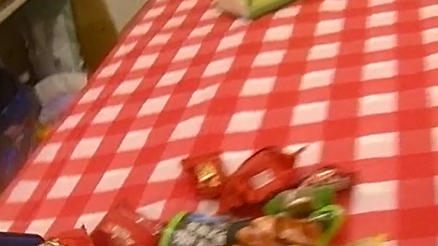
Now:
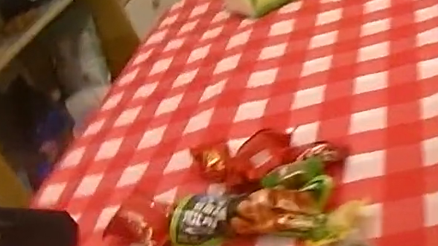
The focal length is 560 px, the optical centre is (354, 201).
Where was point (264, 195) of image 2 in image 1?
[269, 223]
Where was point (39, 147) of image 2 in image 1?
[3, 130]
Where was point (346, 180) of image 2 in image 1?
[355, 211]
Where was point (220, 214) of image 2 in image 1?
[217, 238]
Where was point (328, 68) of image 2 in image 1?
[330, 83]
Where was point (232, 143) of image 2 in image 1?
[226, 157]
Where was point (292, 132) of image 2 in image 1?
[296, 152]
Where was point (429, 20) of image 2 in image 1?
out of view
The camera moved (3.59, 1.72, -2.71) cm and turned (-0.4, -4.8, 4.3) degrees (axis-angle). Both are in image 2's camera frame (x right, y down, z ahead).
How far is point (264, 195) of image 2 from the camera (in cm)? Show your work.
In image 1: (269, 223)
Lens distortion: small
Corrected for the turn = (269, 223) rotated by (0.4, 4.8, -4.3) degrees = (318, 223)
Parallax in x = 318 − 264 = 54 px
Pixels from centre = 318 − 354 = -36 px
Depth = (focal length × move right − pixels from centre × move ahead) ÷ parallax = (560 × 3.59 − (-36) × (-2.71)) ÷ 54 = (2010.4 − 97.56) ÷ 54 = 1912.84 ÷ 54 = 35.4 cm
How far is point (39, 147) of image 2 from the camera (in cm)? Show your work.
In image 1: (3, 130)
Lens distortion: too large to triangulate
Estimated depth ≈ 115.5 cm
